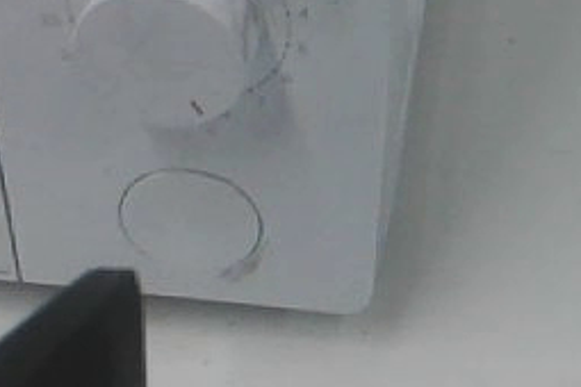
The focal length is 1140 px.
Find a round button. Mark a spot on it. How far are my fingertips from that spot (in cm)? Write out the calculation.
Where the fingertips would meet: pixel (464, 347), depth: about 12.0 cm
Round button: pixel (185, 219), depth: about 28.7 cm
Ahead = object depth - fingertip depth = 28.7 - 12.0 = 16.7 cm
Right of the fingertips: about -7.0 cm
Down from the fingertips: about 1.1 cm
Straight-line distance = sqrt(ahead^2 + right^2 + down^2) = sqrt(16.7^2 + (-7.0)^2 + 1.1^2) = 18.1 cm
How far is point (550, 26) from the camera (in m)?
0.463
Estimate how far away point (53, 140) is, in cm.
27.5
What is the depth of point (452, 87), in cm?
42.2
